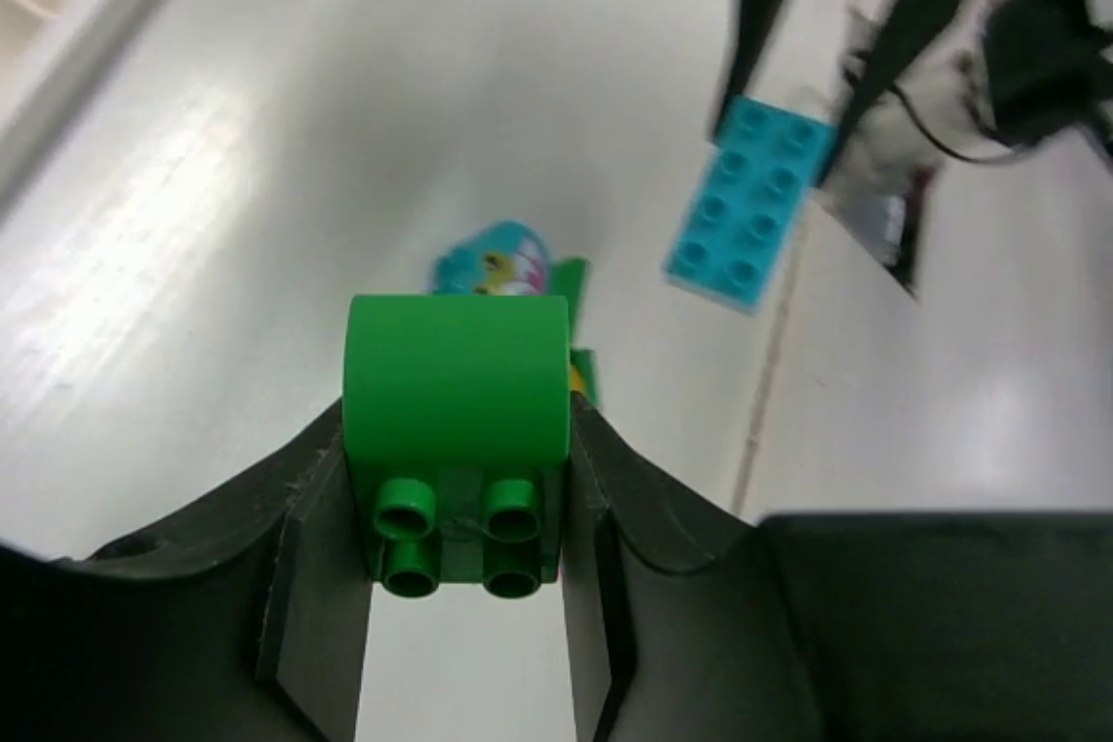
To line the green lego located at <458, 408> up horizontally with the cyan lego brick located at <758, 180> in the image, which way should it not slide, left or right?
left
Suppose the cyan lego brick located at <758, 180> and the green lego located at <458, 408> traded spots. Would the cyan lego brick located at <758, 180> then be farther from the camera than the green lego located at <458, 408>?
no
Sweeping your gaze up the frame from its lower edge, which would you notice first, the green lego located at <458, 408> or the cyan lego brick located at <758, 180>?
the green lego
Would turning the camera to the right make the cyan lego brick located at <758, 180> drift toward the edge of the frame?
no
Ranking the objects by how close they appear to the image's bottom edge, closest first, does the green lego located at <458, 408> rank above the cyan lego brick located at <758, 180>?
yes
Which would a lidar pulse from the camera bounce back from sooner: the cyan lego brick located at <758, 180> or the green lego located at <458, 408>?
the green lego
